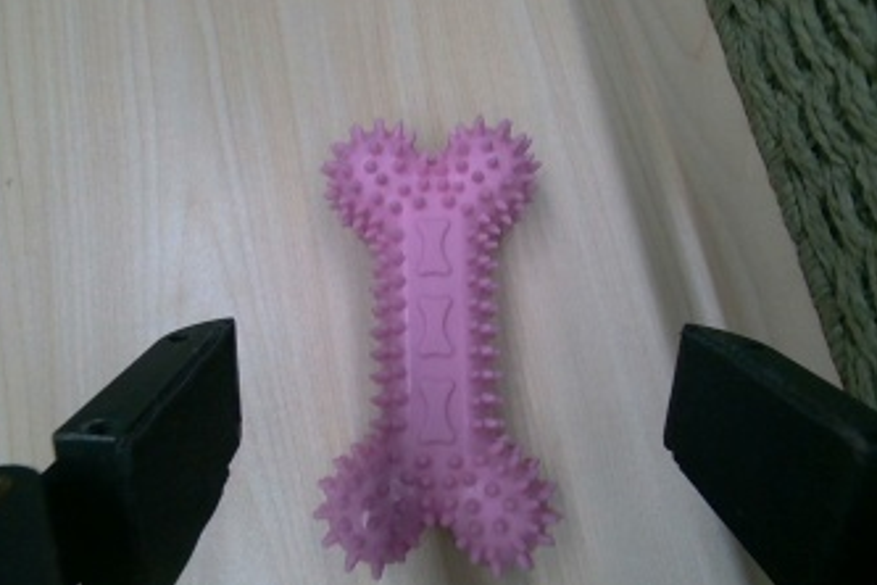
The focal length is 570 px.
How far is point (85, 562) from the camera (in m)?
0.066
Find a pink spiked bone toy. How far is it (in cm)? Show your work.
Position in the image: (438, 470)
Endpoints: (429, 157), (437, 524)
Size in pixels = sqrt((437 - 429)^2 + (524 - 157)^2) = 367 px
Actual size ≈ 9.3 cm
Depth = focal length * actual size / size in pixels = 570 * 9.3 / 367 = 14.4 cm
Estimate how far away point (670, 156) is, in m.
0.177
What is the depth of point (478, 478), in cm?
13.4
